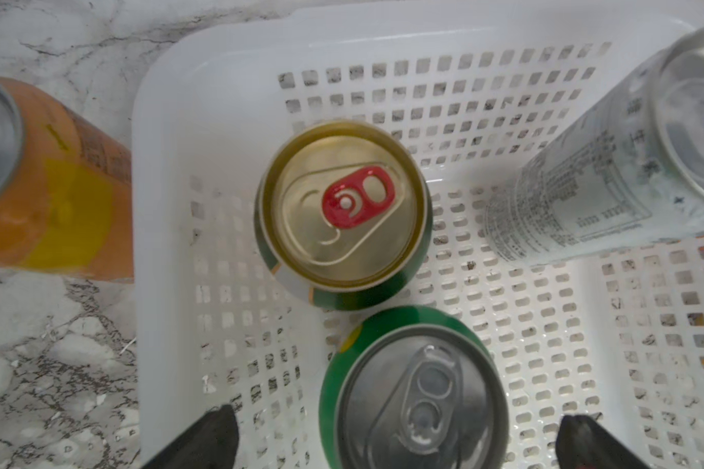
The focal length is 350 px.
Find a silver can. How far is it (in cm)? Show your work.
Location: (700, 149)
Opposite edges: (619, 84), (682, 236)
Size in the image = sqrt((682 - 619)**2 + (236 - 84)**2) = 165 px
Actual size ~ 4.8 cm
Distance = focal length * actual size / size in the image = 350 * 4.8 / 165 = 10.2 cm
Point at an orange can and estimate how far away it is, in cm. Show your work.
Location: (12, 178)
Opposite edges: (4, 266), (26, 84)
Size in the image = sqrt((26 - 4)**2 + (266 - 84)**2) = 183 px
Actual size ~ 6.1 cm
Distance = focal length * actual size / size in the image = 350 * 6.1 / 183 = 11.7 cm
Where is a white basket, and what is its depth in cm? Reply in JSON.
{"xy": [693, 340], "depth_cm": 18.3}
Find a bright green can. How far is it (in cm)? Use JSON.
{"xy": [412, 402], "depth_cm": 10.7}
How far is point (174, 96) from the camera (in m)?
0.131
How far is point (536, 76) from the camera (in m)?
0.179
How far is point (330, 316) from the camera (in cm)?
21.5
